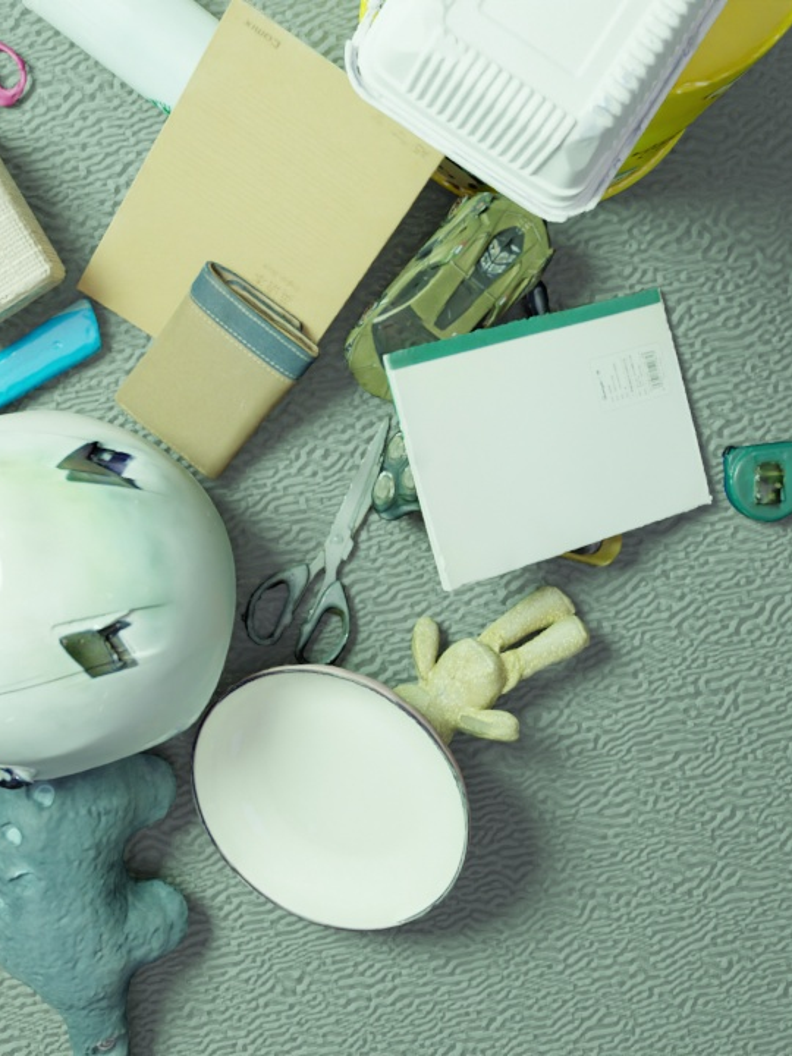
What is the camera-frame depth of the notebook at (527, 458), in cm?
85.4
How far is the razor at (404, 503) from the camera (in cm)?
87.4
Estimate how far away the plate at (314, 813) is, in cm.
87.2
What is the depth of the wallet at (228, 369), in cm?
84.9
